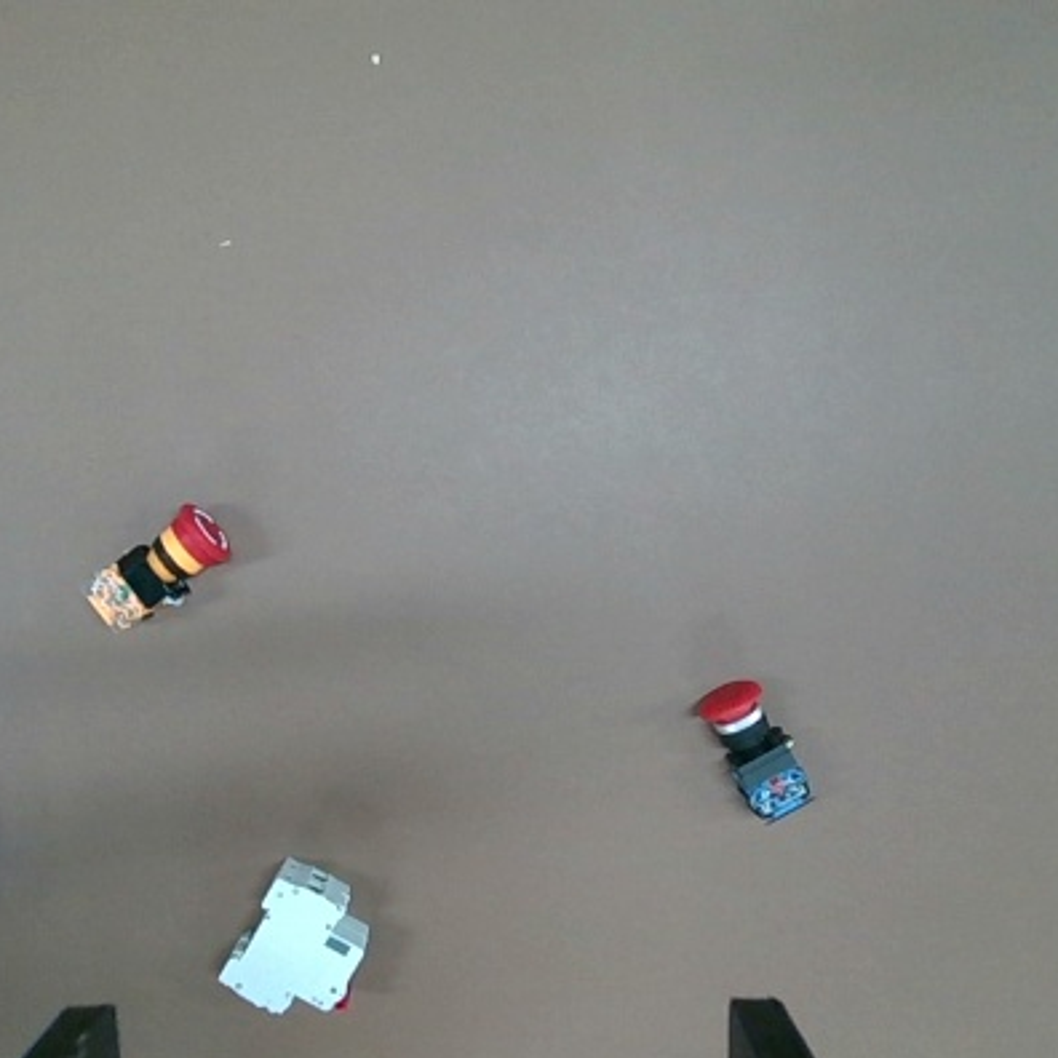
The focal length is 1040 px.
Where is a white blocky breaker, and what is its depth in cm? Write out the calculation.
Position in the image: (305, 949)
Endpoints: (268, 1012), (340, 881)
Apparent size = √((340 - 268)² + (1012 - 881)²) = 149 px
Real size ≈ 8.5 cm
Distance = focal length · real size / apparent size = 1040 · 8.5 / 149 = 59.3 cm
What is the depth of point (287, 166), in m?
0.566
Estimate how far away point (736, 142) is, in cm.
56.9
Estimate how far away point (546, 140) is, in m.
0.567
